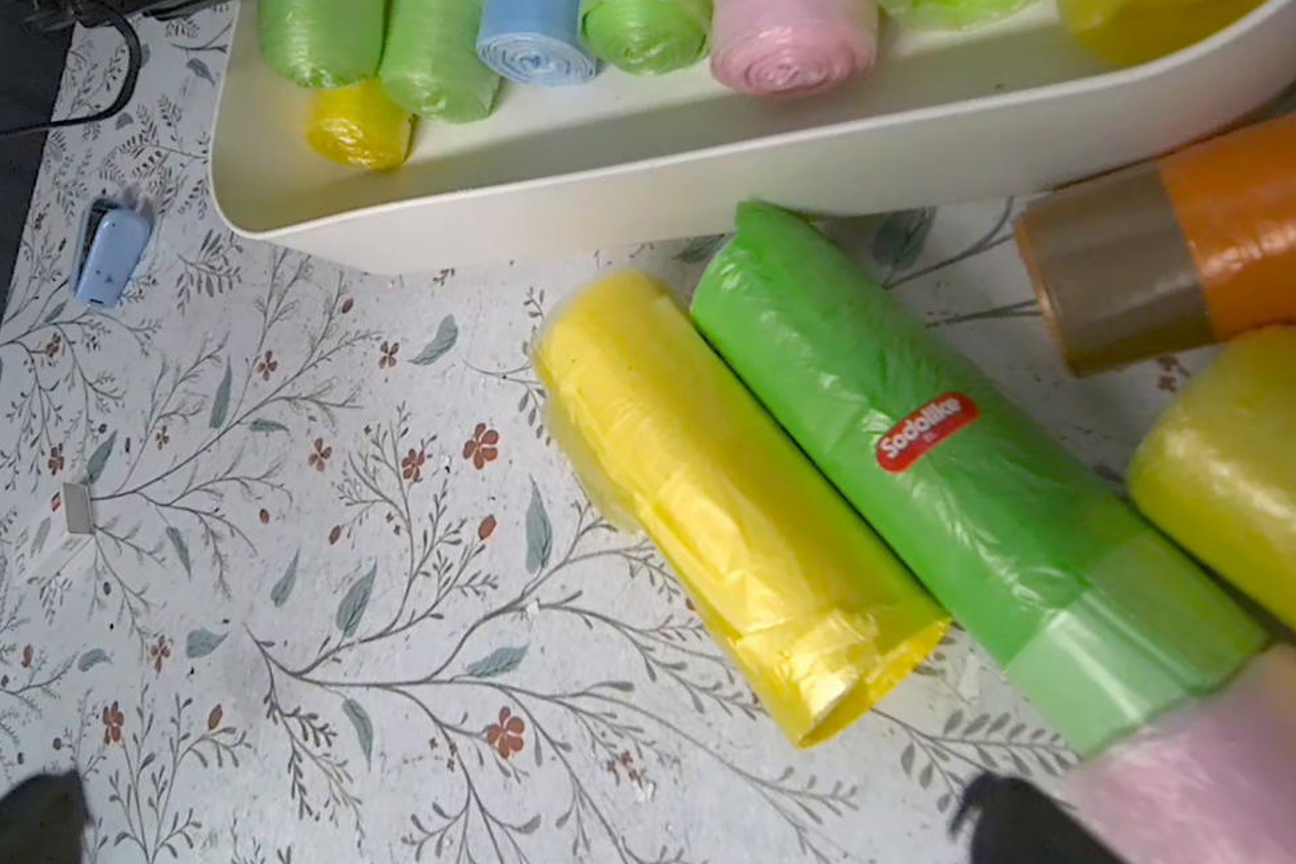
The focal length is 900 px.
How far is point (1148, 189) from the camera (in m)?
0.198
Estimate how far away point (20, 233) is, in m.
0.647
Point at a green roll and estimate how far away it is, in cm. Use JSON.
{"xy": [1100, 619], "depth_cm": 18.6}
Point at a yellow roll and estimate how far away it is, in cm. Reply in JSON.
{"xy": [817, 609], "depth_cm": 21.7}
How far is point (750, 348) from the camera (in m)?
0.251
